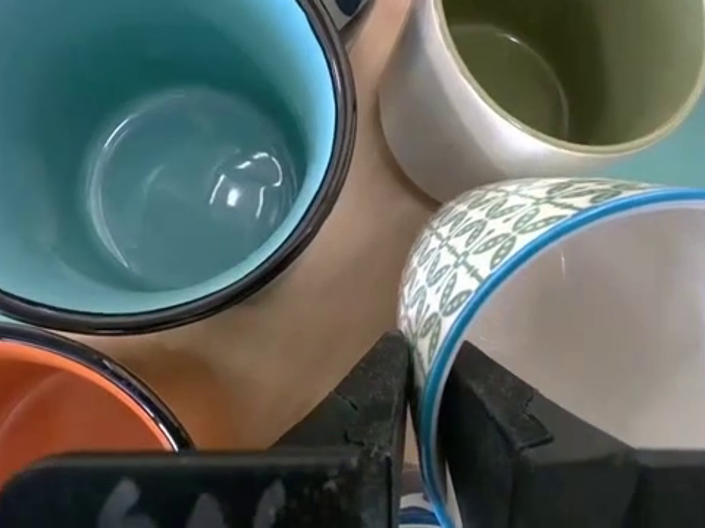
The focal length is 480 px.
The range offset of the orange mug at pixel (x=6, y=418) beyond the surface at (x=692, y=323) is 6 cm.
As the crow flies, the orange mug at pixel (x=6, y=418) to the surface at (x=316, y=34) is 17 cm.
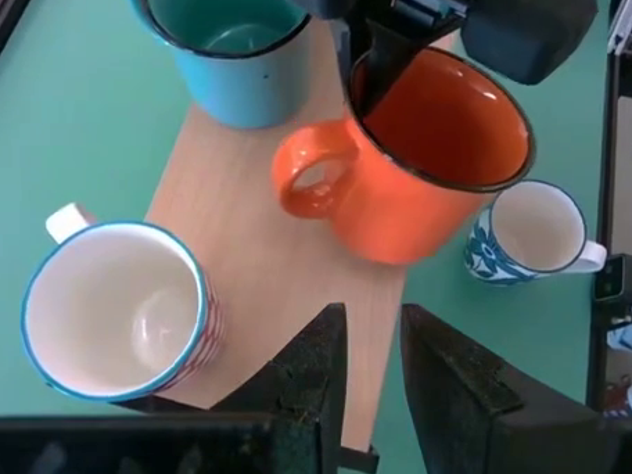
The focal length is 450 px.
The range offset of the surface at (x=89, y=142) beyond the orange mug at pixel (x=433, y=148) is 24 cm.
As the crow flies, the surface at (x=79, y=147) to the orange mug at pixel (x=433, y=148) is 41 cm.
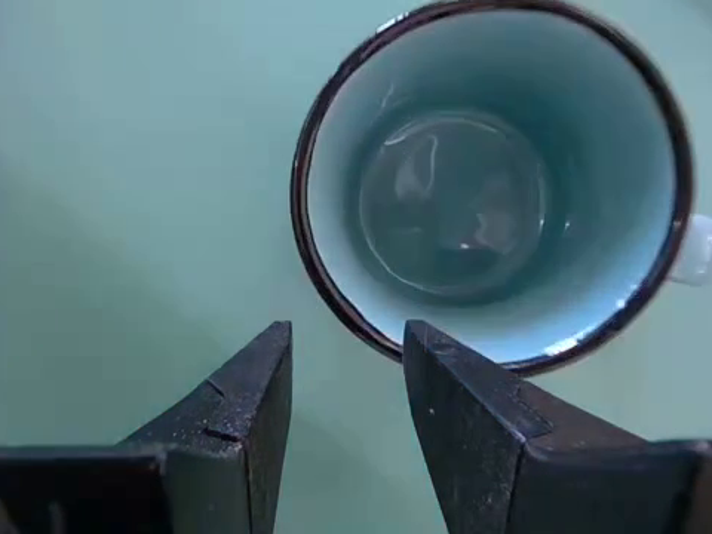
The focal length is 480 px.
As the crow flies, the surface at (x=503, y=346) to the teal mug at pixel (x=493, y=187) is 8 cm.
